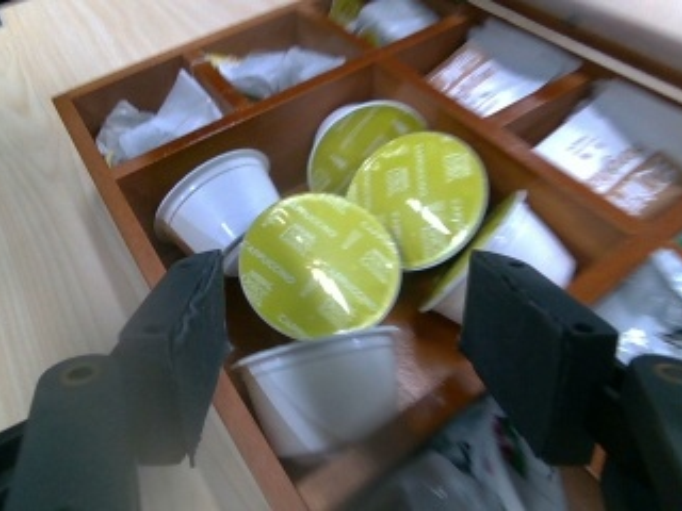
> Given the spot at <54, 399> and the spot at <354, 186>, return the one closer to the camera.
spot at <54, 399>
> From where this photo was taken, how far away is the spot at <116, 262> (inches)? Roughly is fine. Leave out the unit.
8
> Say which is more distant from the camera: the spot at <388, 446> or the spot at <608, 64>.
spot at <608, 64>
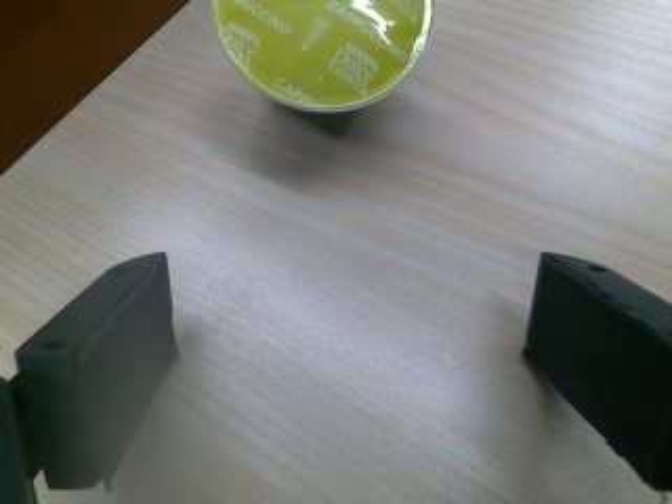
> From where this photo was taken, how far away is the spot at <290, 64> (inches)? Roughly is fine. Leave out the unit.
4
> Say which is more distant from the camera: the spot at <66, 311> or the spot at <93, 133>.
spot at <93, 133>
